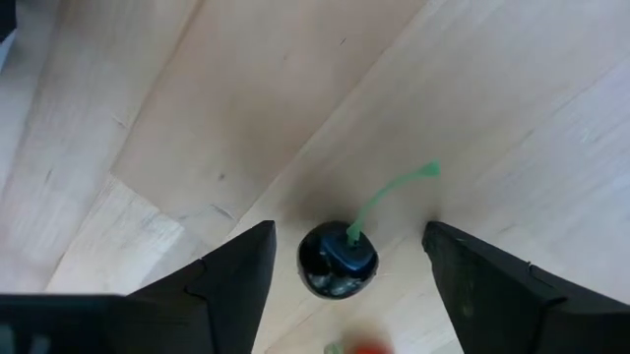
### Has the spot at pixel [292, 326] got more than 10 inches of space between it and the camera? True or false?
false

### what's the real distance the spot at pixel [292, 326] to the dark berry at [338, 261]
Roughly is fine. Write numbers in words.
two inches

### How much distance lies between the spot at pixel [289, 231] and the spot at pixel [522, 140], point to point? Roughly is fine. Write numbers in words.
three inches

